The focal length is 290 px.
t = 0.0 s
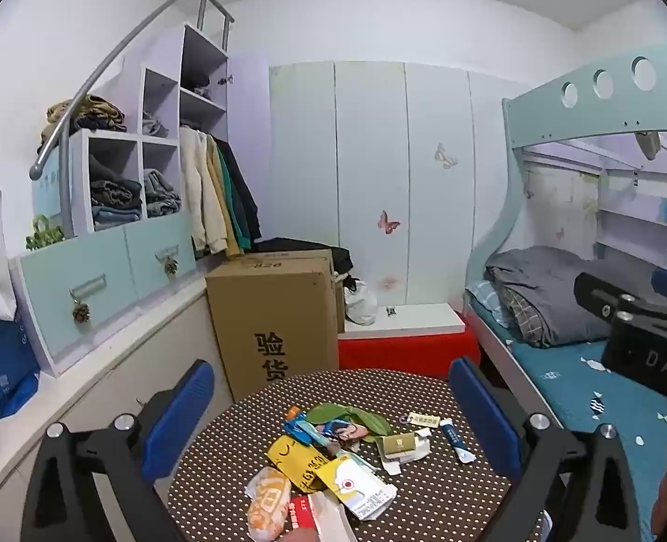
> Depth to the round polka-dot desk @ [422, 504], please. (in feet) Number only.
0.9
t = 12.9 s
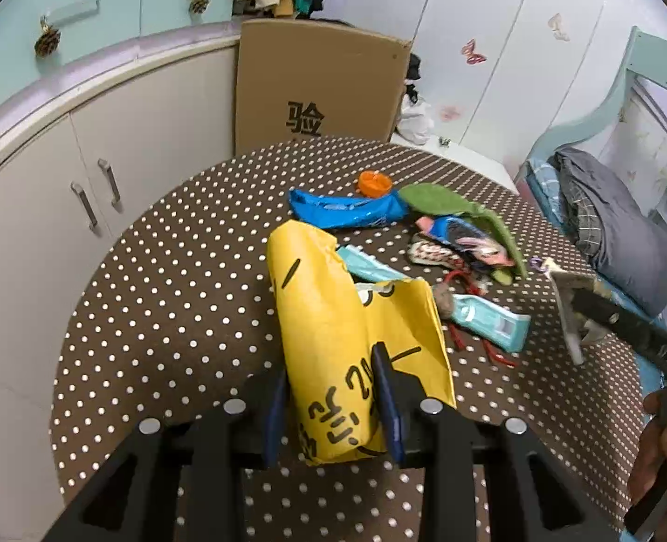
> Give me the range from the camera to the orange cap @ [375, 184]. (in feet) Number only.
0.8
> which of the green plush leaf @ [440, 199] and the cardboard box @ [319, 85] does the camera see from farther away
cardboard box
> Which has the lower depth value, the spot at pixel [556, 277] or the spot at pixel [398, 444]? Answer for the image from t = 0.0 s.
spot at pixel [398, 444]
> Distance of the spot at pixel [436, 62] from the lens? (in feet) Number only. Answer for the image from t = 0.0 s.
4.3
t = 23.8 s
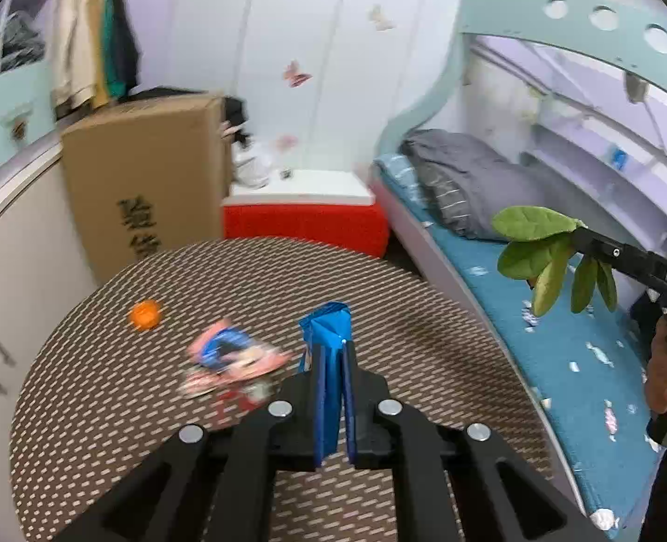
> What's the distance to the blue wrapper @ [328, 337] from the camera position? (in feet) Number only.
0.4
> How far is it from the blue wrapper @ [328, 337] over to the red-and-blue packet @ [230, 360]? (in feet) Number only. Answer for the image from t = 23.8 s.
0.4
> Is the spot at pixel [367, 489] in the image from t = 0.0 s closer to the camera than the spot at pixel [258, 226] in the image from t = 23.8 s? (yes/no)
yes
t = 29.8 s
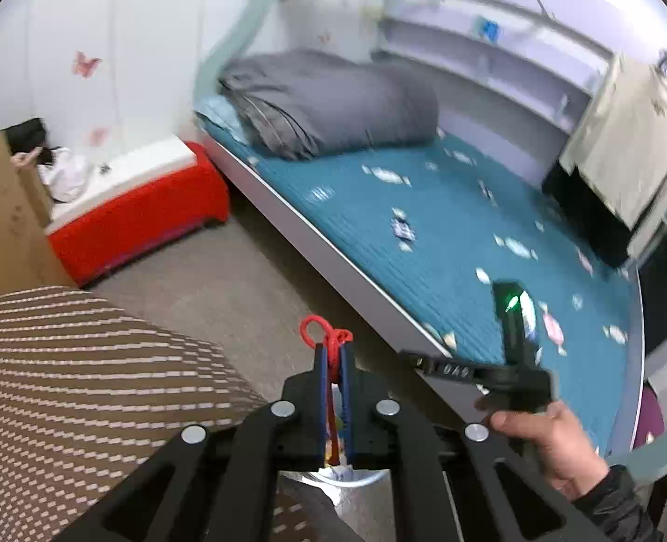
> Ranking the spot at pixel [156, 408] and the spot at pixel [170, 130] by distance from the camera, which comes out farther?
spot at pixel [170, 130]
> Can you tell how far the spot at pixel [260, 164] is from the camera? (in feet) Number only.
3.0
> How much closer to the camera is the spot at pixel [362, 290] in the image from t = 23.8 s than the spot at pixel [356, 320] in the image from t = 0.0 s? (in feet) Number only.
3.8
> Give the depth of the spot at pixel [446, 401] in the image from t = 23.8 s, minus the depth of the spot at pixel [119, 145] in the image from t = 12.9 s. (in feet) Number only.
-0.5
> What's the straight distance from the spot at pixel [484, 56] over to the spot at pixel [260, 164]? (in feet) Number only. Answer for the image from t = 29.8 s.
4.1
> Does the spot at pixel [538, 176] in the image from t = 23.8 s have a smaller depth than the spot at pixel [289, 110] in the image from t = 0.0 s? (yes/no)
yes
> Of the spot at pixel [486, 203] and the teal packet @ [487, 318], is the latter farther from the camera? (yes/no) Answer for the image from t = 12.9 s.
no
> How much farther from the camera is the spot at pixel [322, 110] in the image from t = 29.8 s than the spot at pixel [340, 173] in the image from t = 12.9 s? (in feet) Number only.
1.9
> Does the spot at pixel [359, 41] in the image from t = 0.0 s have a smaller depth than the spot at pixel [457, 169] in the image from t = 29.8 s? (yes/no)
no
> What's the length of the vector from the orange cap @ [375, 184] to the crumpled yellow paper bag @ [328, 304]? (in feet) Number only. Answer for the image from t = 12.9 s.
0.6
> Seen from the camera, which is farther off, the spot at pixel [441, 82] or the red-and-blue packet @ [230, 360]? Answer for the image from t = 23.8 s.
spot at pixel [441, 82]
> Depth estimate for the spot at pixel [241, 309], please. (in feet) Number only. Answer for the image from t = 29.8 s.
3.4
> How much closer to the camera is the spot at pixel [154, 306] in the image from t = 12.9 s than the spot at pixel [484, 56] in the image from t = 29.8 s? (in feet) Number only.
2.8
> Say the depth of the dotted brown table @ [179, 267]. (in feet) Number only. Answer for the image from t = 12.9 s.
0.6
